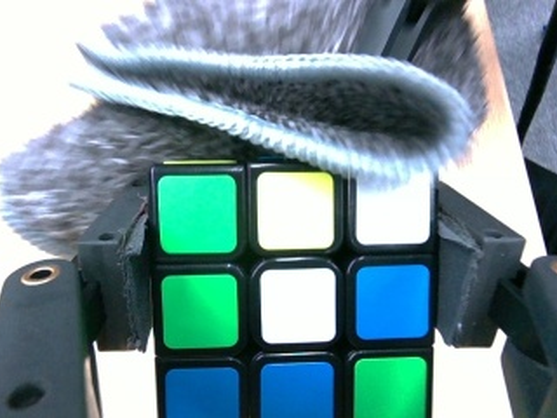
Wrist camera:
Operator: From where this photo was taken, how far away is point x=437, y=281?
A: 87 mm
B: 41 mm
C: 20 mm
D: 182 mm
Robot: A
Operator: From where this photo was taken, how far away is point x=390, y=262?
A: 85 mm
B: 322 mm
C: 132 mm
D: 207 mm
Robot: A
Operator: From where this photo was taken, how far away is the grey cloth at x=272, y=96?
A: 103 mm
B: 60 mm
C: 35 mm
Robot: A
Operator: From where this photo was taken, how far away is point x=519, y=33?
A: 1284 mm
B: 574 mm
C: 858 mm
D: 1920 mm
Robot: A
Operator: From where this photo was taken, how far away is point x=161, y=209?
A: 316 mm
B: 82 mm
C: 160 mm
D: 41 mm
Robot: B
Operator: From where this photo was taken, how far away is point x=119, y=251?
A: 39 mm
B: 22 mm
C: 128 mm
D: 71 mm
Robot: D
